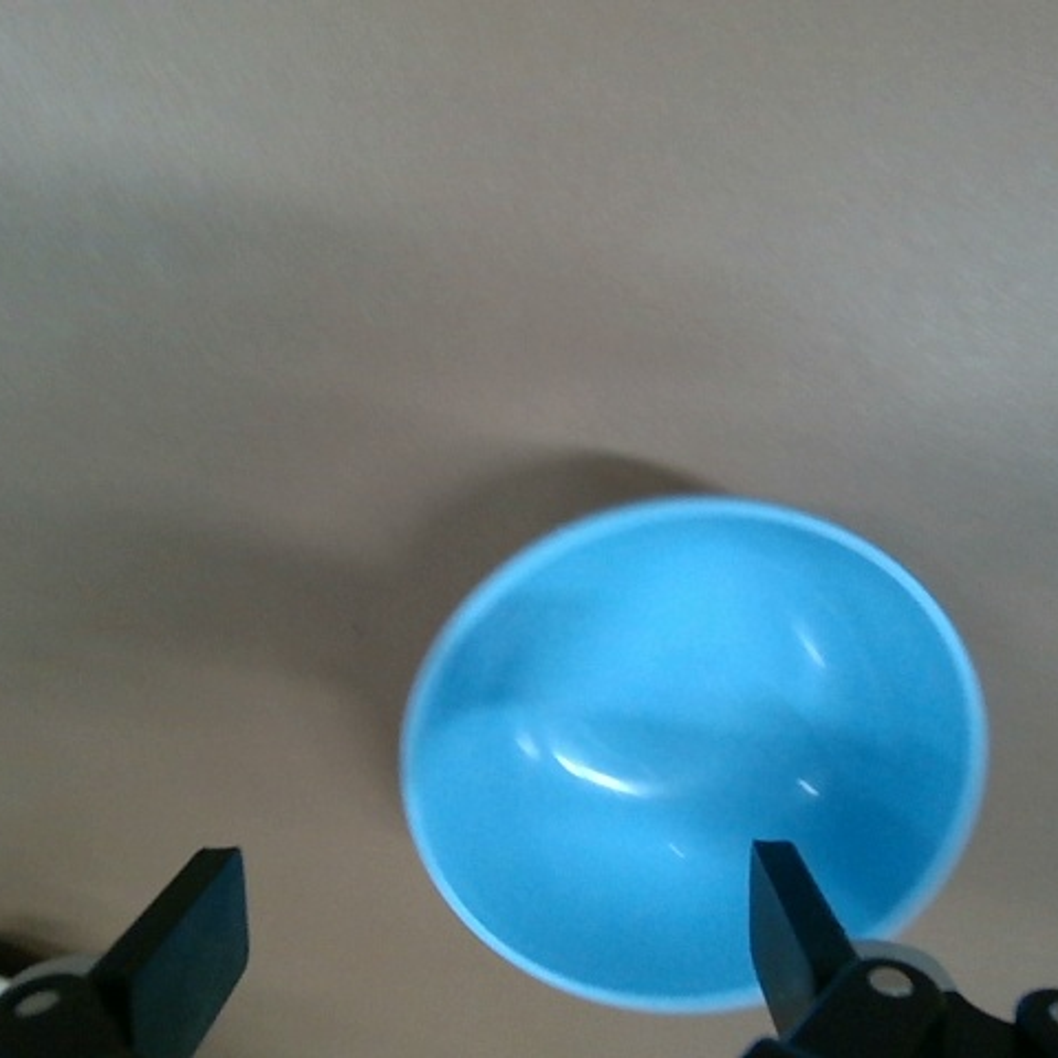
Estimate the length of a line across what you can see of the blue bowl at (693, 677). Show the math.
Real size ≈ 13.2 cm
Edge pixels: (435, 880), (946, 620)
Size in the image = √((946 − 435)² + (880 − 620)²) = 573 px
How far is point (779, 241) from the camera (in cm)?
21.7
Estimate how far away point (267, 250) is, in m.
0.216
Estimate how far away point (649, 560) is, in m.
0.230
